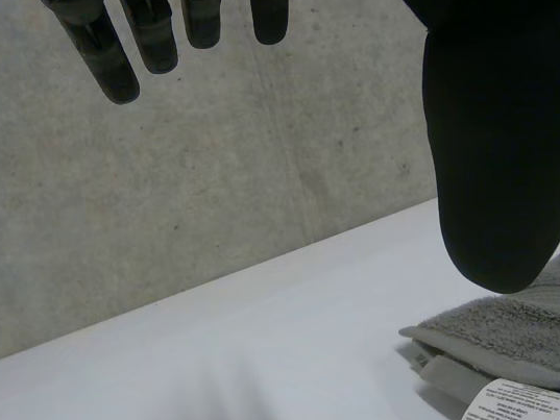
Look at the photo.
Between the surface at (58, 352) and the surface at (399, 98), the one that comes first in depth is the surface at (58, 352).
When the surface at (237, 393) and the surface at (228, 13) are compared by distance to the camera, the closer is the surface at (237, 393).
The surface at (58, 352) and the surface at (278, 168) sit about 41.1 centimetres from each other.
The distance from the camera to the surface at (409, 256) is 50.0 centimetres.
The surface at (237, 393) and the surface at (228, 13) sit about 55.4 centimetres from each other.
The surface at (236, 225) sits 66.8 centimetres from the camera.
In this image, the depth of the surface at (278, 168) is roughly 68.1 centimetres.
